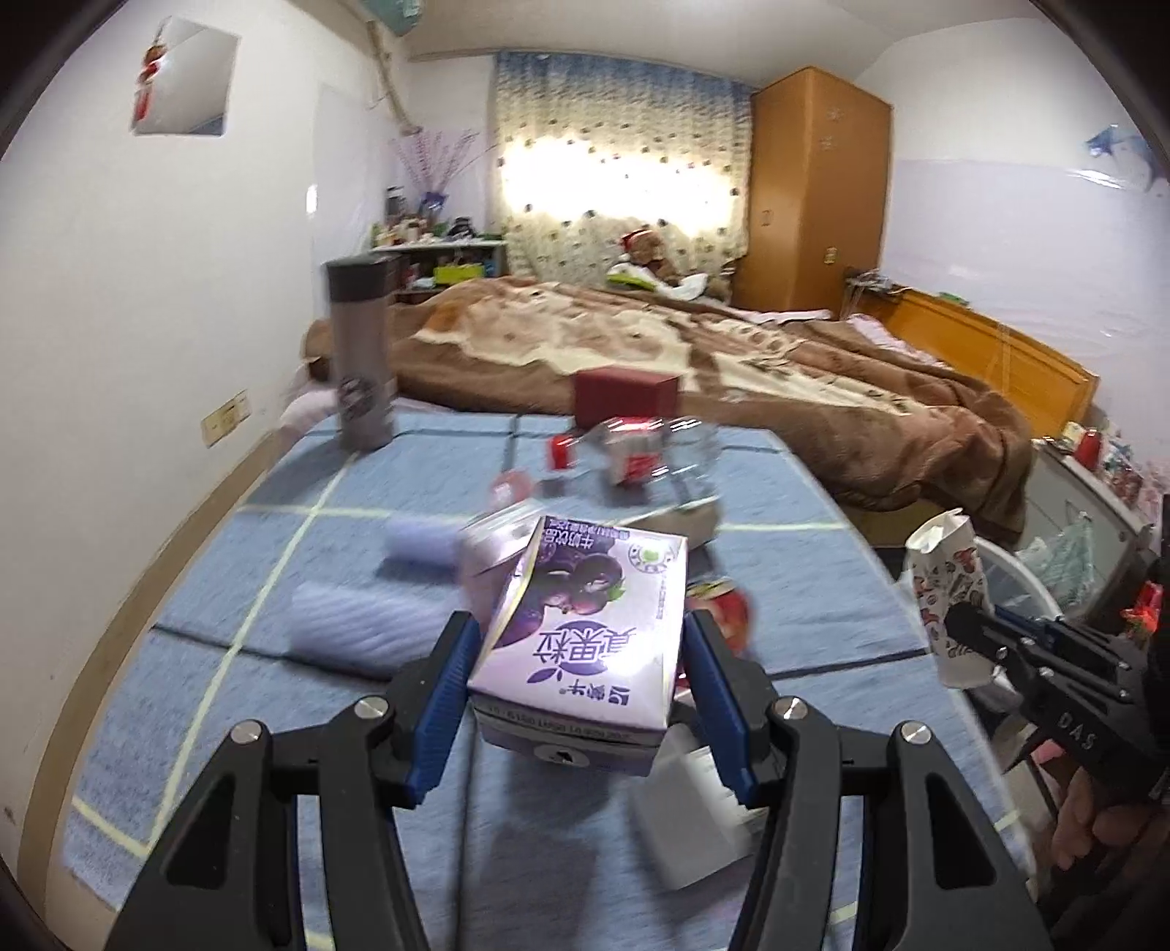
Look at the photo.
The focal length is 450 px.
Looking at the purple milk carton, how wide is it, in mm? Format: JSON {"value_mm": 49}
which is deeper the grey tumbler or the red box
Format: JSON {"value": "red box"}
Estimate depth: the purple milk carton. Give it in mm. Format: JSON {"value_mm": 103}
